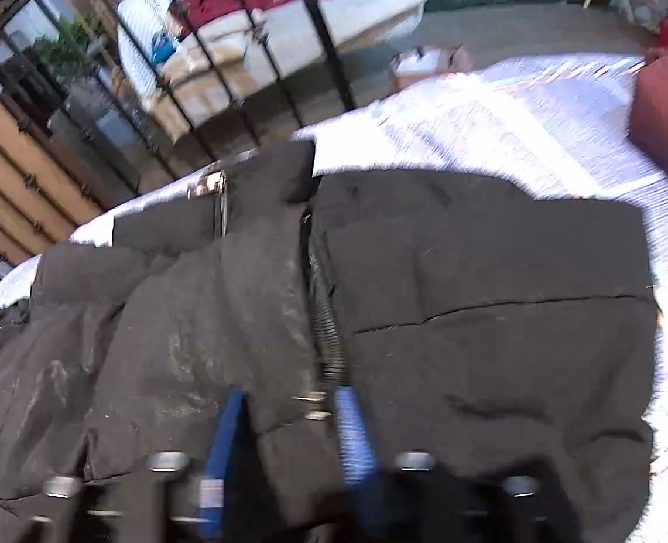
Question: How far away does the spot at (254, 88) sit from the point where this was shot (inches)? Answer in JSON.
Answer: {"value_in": 43.6}

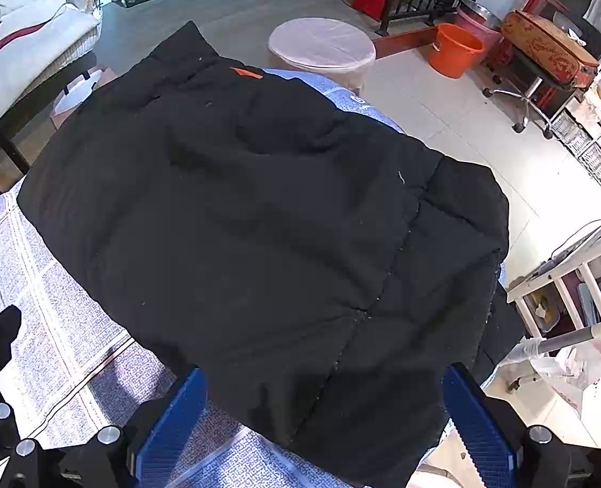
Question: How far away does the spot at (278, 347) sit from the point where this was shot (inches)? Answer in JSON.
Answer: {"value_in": 11.1}

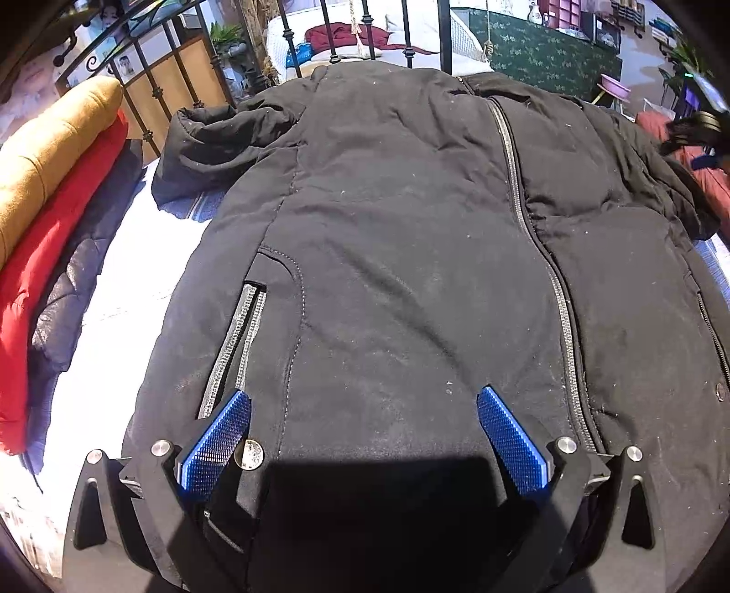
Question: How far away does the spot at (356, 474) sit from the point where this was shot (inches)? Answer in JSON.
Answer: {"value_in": 3.9}

